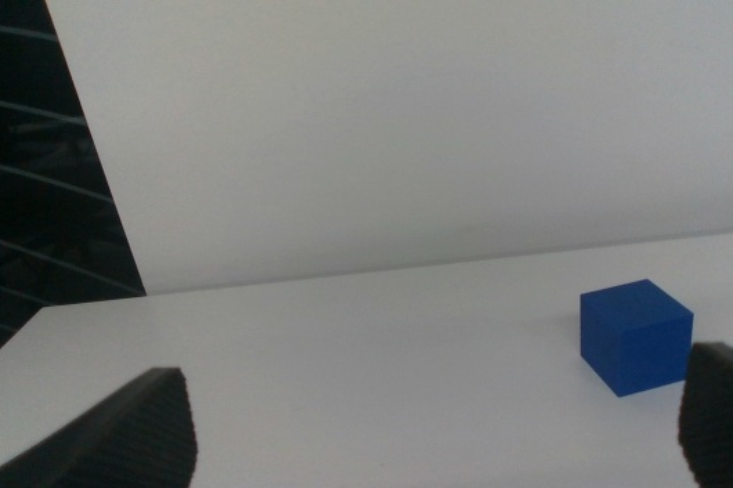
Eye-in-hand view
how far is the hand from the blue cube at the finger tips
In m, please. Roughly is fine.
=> 0.30
